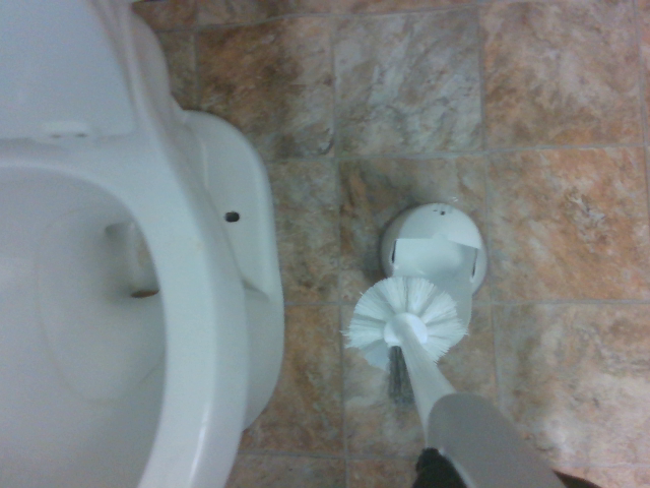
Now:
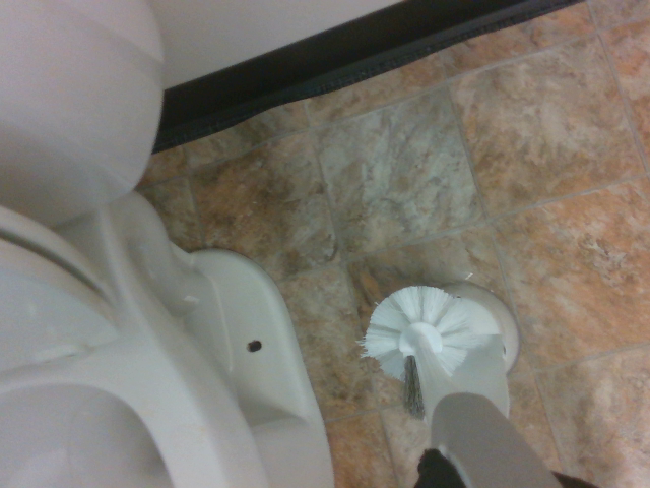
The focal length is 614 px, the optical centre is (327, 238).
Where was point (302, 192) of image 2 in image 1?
[309, 78]
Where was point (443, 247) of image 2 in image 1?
[436, 167]
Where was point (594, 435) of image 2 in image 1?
[531, 371]
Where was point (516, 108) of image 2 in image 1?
[541, 49]
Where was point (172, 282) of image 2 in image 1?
[164, 127]
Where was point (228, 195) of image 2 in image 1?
[232, 63]
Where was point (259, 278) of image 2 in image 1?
[247, 153]
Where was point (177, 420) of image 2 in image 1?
[172, 233]
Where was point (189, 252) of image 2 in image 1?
[183, 109]
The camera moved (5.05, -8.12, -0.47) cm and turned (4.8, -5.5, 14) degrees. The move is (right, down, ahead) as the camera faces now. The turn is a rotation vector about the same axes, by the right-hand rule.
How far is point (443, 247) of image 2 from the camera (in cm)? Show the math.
Match in image 1: (436, 167)
Lens distortion: small
Without the rotation = (436, 167) rotated by (-4.8, 5.5, -14) degrees = (482, 186)
Shift in y = 186 - 247 = -61 px
Pixels from centre = 186 - 238 = -52 px
Depth = (focal length * move down - pixels from centre * move ahead) / shift = (614 * (-8.12) - (-52) * (-0.47)) / (-61) = (-4985.68 - 24.44) / (-61) = -5010.12 / (-61) = 82.1 cm
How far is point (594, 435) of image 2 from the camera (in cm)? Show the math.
Match in image 1: (531, 371)
Lens distortion: small
Without the rotation = (531, 371) rotated by (-4.8, 5.5, -14) degrees = (638, 368)
Shift in y = 368 - 435 = -67 px
Pixels from centre = 368 - 238 = 130 px
Depth = (focal length * move down - pixels from centre * move ahead) / shift = (614 * (-8.12) - 130 * (-0.47)) / (-67) = (-4985.68 - (-61.1)) / (-67) = -4924.58 / (-67) = 73.5 cm
